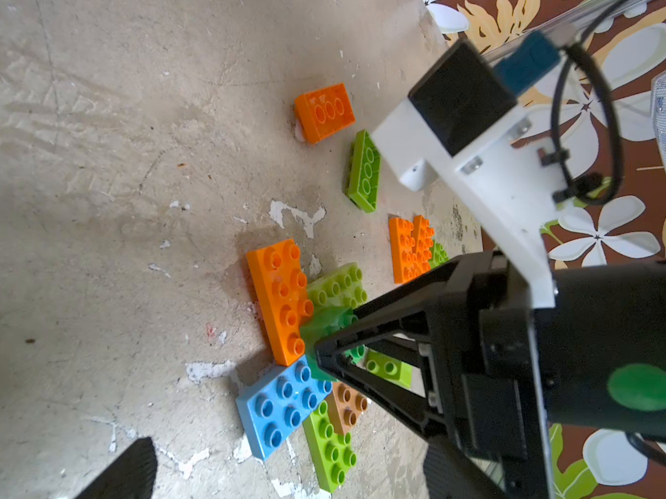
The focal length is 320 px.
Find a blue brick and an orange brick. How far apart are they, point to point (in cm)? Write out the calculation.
Blue brick: at (278, 401), depth: about 17.6 cm
Orange brick: at (278, 278), depth: about 18.7 cm
Offset in the image plane: about 6.4 cm
Depth offset = 18.7 - 17.6 = 1.1 cm
Total distance = sqrt(offset in the image plane^2 + depth offset^2) = sqrt(6.4^2 + 1.1^2) = 6.5 cm
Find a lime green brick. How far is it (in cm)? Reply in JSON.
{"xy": [329, 445], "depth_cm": 21.2}
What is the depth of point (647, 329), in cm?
9.9
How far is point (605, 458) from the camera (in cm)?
56.0
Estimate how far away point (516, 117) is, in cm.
10.8
